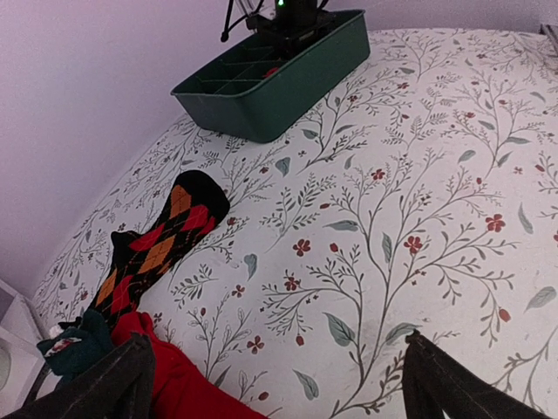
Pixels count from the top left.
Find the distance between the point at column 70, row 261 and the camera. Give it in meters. Looking through the camera, the point at column 70, row 261 is about 0.406 meters away.
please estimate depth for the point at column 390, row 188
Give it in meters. From the lens, the point at column 390, row 188 is about 0.262 meters away.
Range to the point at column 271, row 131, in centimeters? In camera coordinates, the point at column 271, row 131 has a depth of 38.0 centimeters.
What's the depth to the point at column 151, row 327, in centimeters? The distance between the lens and the point at column 151, row 327 is 23.6 centimeters.
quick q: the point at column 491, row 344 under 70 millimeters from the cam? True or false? false
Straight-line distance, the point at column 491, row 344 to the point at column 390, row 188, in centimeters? The distance from the point at column 491, row 344 to the point at column 390, row 188 is 16.2 centimeters.
